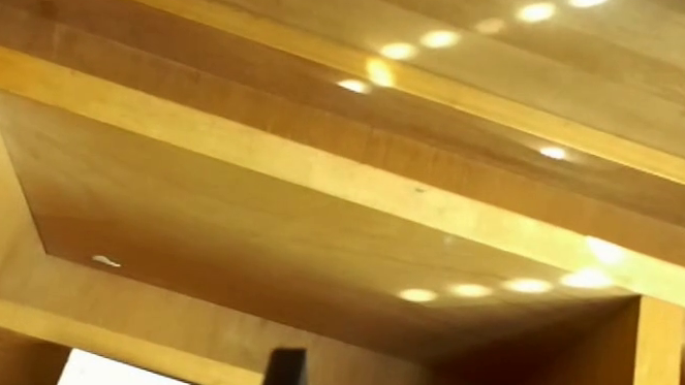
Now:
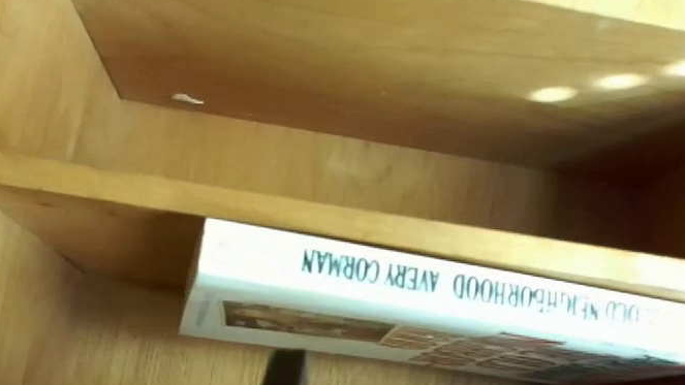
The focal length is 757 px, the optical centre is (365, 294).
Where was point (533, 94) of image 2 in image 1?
[402, 292]
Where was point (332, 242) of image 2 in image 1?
[182, 384]
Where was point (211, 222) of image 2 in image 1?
[76, 352]
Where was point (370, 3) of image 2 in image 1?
[260, 198]
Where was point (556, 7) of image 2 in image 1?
[409, 221]
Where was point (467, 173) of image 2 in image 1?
[351, 359]
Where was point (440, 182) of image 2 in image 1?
[326, 363]
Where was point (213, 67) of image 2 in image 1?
[129, 235]
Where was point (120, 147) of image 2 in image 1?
[36, 294]
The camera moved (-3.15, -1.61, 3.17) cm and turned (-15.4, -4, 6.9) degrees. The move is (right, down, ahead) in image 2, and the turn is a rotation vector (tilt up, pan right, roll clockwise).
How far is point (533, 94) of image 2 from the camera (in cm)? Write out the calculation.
Match in image 1: (402, 292)
Lens distortion: small
With the camera's turn undone = (402, 292) rotated by (15.4, 4, -6.9) degrees = (445, 75)
Disparity in x = 445 - 533 = -88 px
Pixels from centre = 445 - 365 = 80 px
Depth = (focal length * move right - pixels from centre * move ahead) / disparity = (757 * (-3.15) - 80 * 3.17) / (-88) = (-2384.55 - 253.6) / (-88) = -2638.15 / (-88) = 30.0 cm
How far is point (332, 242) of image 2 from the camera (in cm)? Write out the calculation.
Match in image 1: (182, 384)
Lens distortion: small
With the camera's turn undone = (182, 384) rotated by (15.4, 4, -6.9) degrees = (237, 198)
Disparity in x = 237 - 332 = -95 px
Pixels from centre = 237 - 365 = -128 px
Depth = (focal length * move right - pixels from centre * move ahead) / disparity = (757 * (-3.15) - (-128) * 3.17) / (-95) = (-2384.55 - (-405.76)) / (-95) = -1978.79 / (-95) = 20.8 cm
